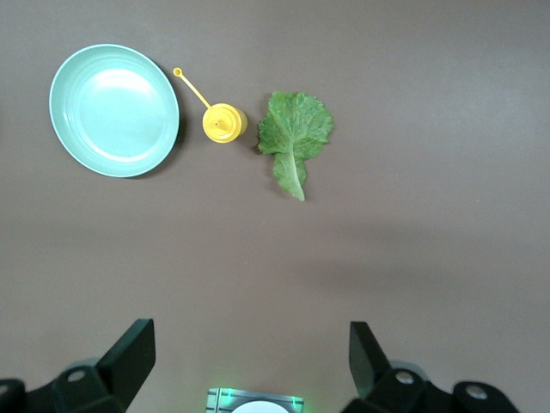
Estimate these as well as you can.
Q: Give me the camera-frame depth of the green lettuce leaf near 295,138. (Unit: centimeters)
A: Around 52.9 cm.
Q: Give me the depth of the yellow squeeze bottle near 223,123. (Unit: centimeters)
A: Around 39.6 cm.
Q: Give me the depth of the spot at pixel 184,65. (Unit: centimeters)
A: Around 52.1 cm.
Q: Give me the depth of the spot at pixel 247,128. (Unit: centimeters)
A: Around 54.8 cm.
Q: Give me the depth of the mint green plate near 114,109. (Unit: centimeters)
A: Around 53.0 cm.
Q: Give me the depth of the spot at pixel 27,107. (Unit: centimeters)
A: Around 53.1 cm.
